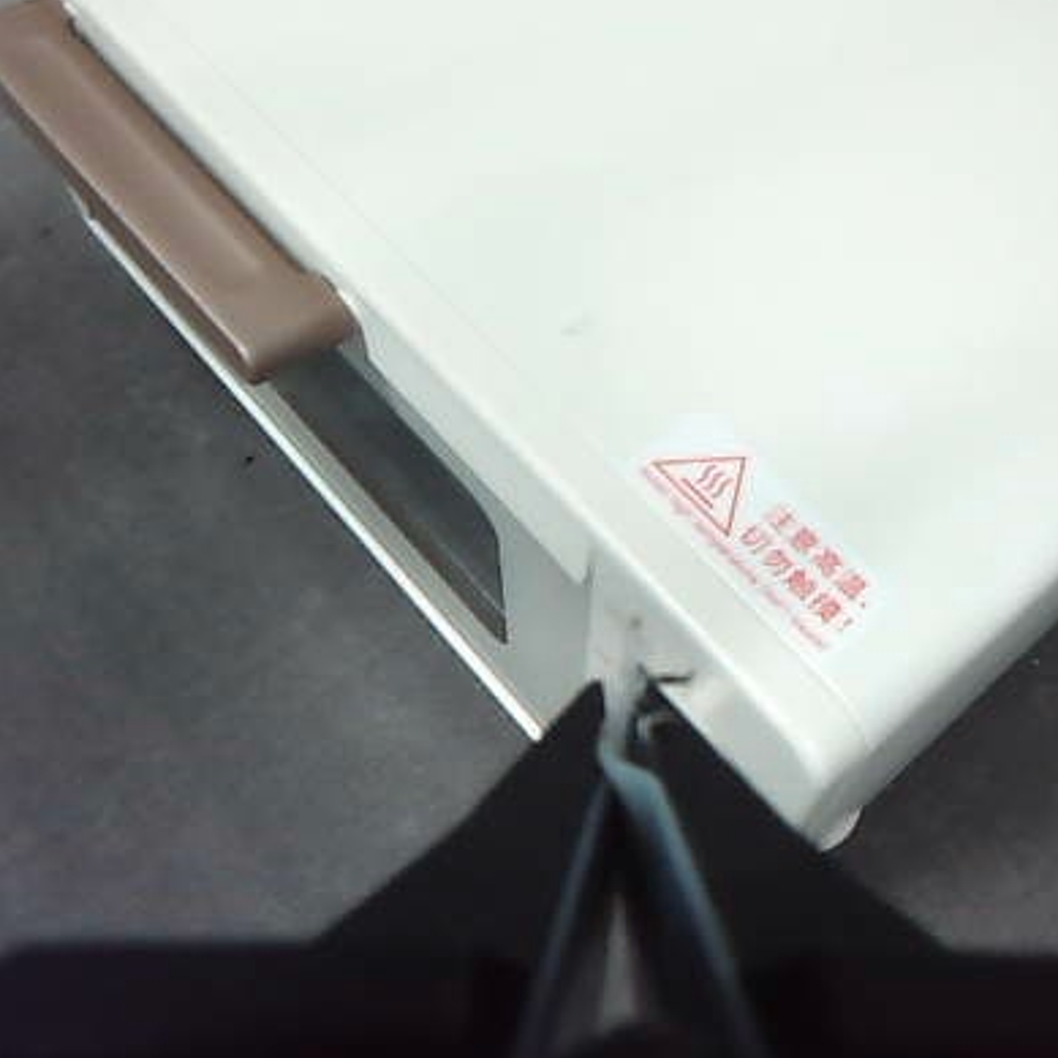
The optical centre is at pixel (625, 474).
Query: What is the 3D position of the warning sticker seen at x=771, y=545 relative to the camera, given as x, y, z in inches with axes x right, y down, z forward?
Result: (1.1, 0.5, 9.1)
Query: Camera-frame coordinates of the brown handle (x right, y down, z forward), in inches?
Result: (-3.0, -1.4, 10.4)
